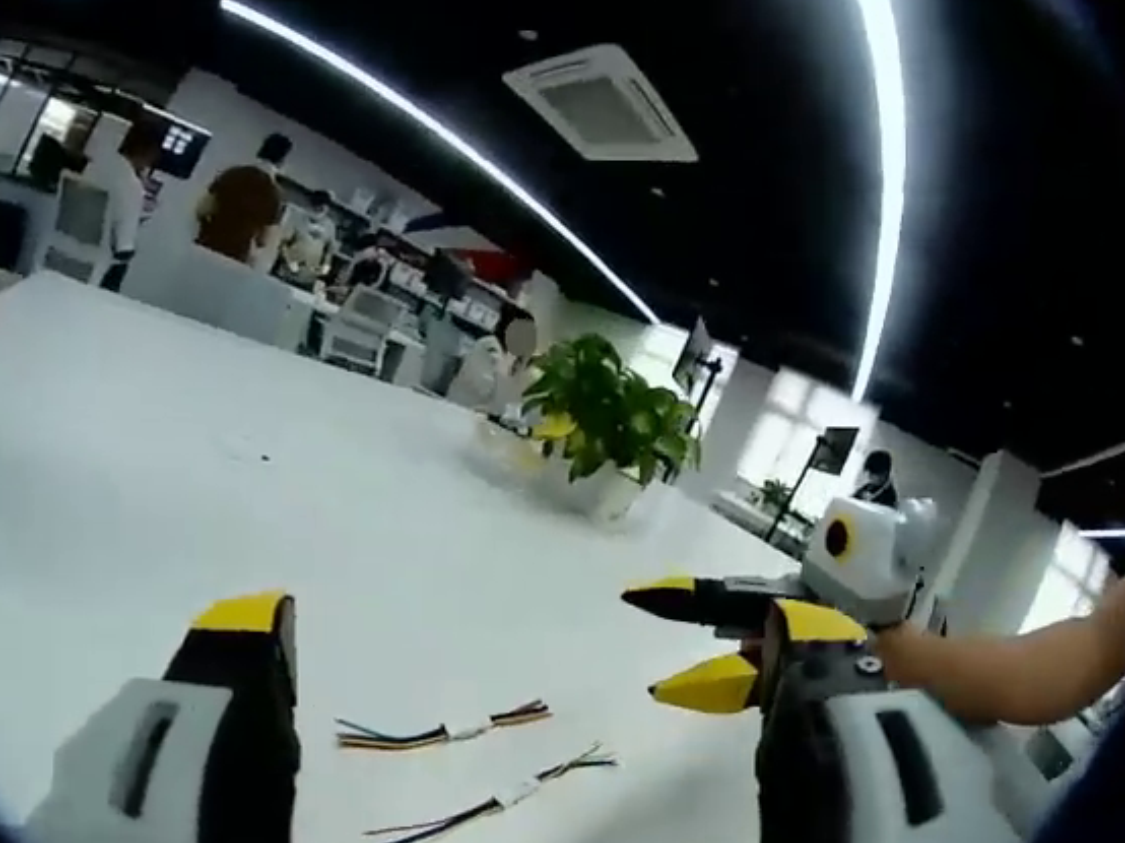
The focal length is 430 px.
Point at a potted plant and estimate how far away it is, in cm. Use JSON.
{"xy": [612, 429], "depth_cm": 76.0}
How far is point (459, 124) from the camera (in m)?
3.23
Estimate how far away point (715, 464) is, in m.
4.70
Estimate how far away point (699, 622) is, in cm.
22.3
